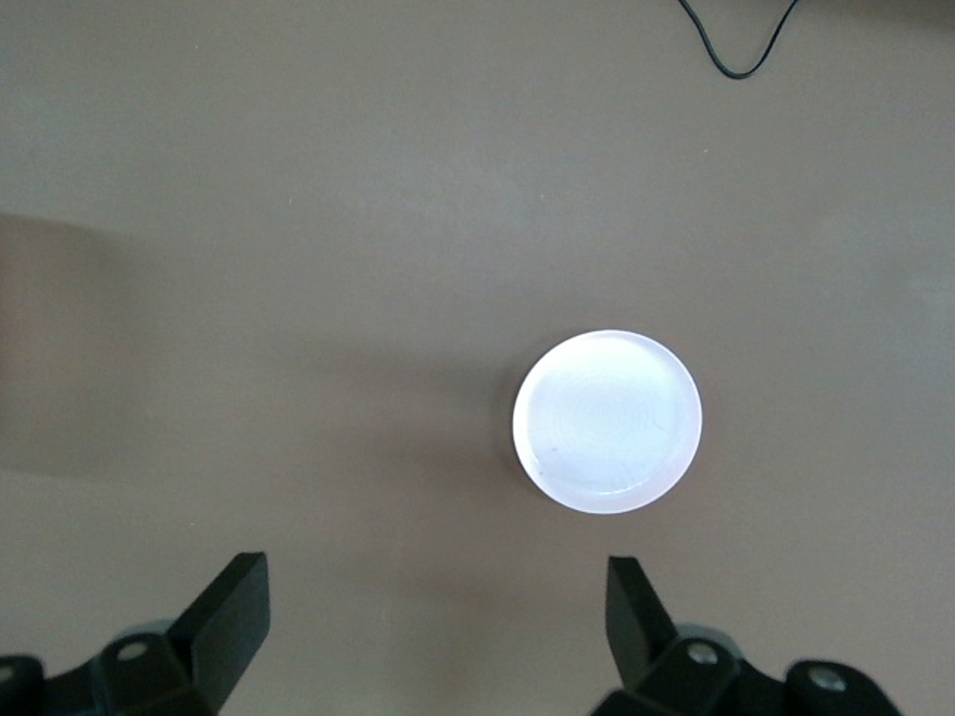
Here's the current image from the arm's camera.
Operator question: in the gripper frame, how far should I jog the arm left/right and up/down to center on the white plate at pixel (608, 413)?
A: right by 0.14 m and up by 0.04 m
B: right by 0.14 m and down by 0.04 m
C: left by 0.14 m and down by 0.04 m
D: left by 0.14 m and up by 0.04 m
B
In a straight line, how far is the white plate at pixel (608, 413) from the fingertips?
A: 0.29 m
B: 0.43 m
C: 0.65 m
B
